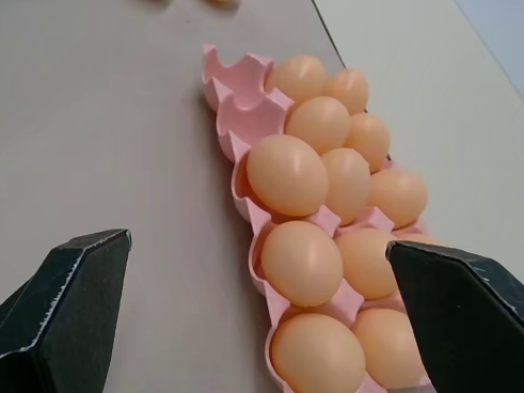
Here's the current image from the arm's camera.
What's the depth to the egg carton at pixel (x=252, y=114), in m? It's roughly 0.264 m from the lens.
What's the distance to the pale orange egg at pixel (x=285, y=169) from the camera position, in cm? It's 21.8 cm away.
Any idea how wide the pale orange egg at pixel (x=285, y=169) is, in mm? I'd say 48 mm.
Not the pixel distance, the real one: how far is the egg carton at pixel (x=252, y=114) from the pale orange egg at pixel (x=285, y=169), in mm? Around 62 mm, point to point.
